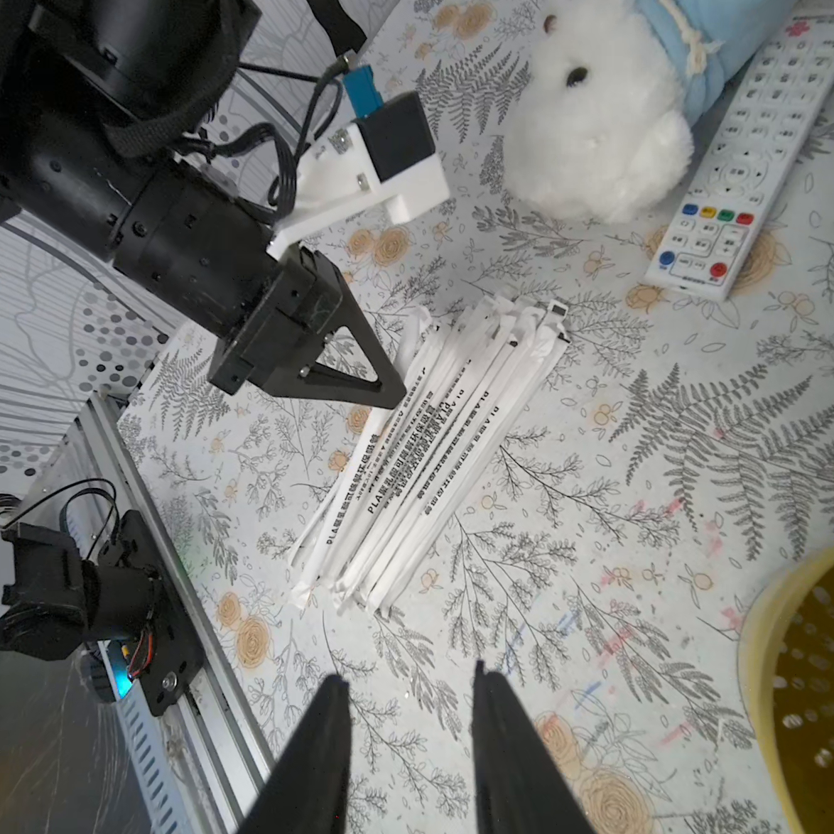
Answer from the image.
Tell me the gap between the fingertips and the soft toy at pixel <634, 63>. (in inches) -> Looks like 12.8 inches.
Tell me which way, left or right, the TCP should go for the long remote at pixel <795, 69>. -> Pretty sure it's right.
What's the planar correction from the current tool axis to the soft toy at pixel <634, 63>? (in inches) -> You'd move 4.9 inches to the right and 5.5 inches up.
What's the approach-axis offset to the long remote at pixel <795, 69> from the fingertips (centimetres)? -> Looks like 29.2 centimetres.
